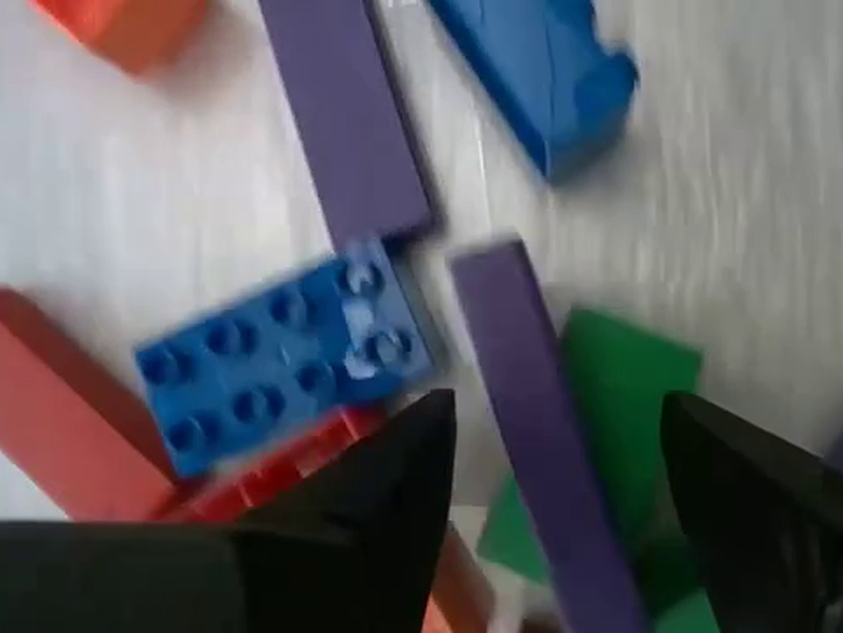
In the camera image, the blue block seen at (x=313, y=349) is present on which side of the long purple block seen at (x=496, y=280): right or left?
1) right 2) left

2

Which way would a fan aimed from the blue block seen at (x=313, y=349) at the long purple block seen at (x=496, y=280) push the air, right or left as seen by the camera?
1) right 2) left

1

